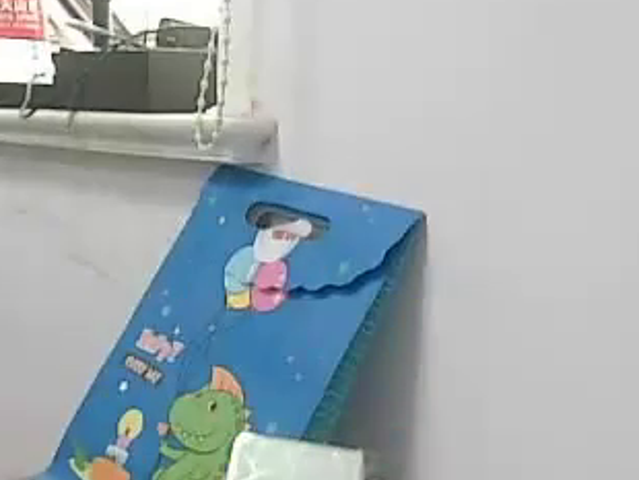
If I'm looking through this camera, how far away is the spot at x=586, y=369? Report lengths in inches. About 19.6 in
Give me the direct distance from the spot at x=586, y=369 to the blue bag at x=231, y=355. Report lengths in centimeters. About 21.9 cm
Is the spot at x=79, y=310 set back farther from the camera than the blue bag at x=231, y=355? Yes
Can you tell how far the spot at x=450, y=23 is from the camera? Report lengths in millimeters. About 553 mm
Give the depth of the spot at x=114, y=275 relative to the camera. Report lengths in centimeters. About 80.4 cm
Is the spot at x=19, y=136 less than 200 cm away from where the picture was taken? Yes
